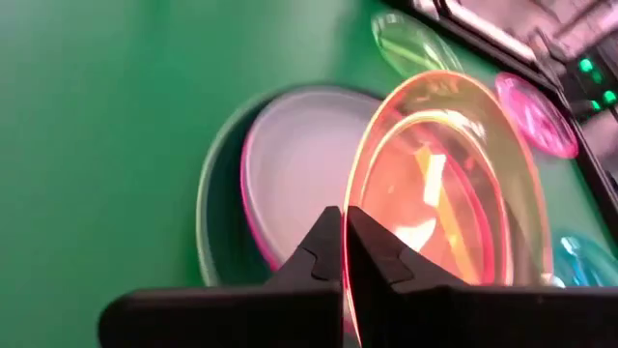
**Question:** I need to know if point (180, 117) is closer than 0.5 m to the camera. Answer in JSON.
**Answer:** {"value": true}

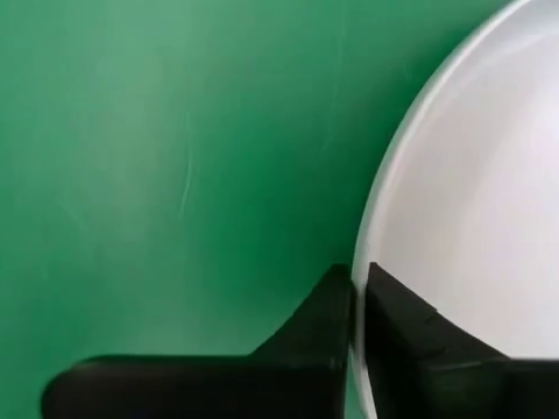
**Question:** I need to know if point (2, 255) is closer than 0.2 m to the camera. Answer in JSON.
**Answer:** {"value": true}

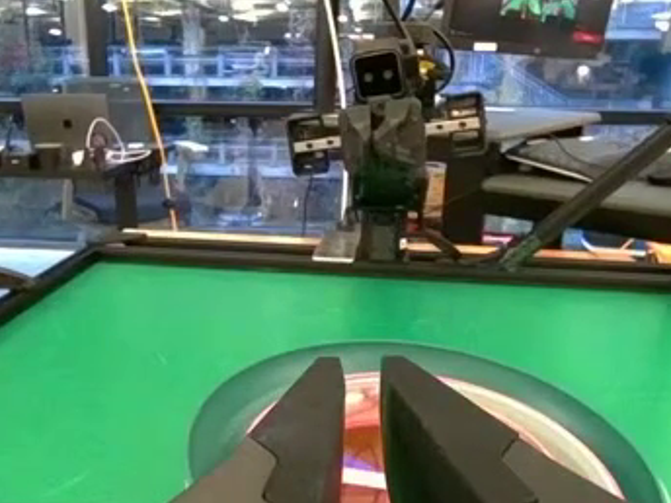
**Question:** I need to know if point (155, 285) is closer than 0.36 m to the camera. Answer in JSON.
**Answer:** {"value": false}

